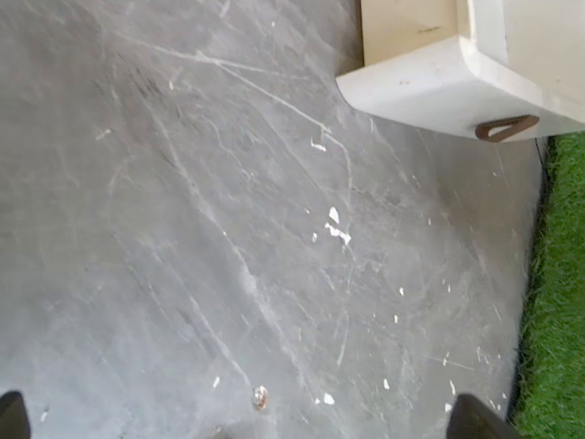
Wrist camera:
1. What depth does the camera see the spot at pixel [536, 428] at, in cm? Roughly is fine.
42 centimetres
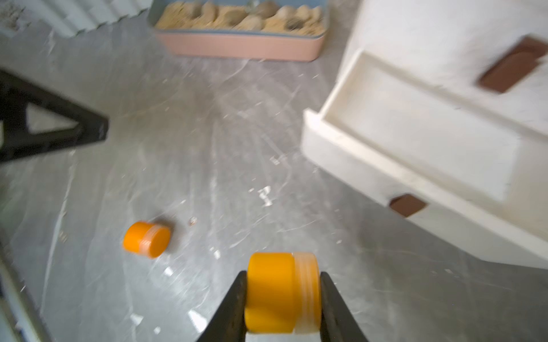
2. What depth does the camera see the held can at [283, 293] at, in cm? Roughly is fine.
8 centimetres
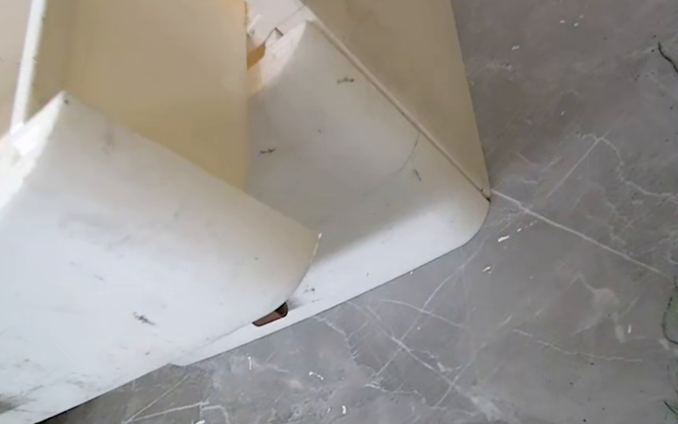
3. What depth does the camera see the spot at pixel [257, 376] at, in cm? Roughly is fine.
37 centimetres
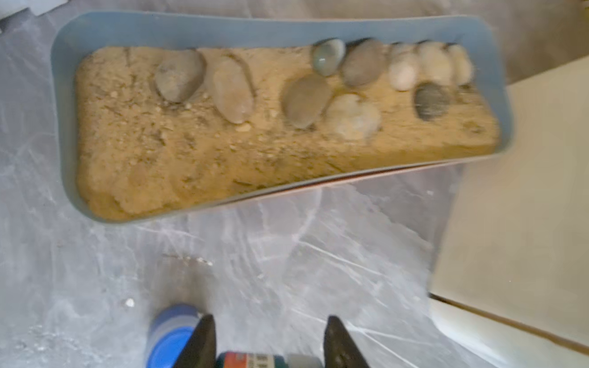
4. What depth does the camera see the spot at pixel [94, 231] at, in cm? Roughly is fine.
16 centimetres
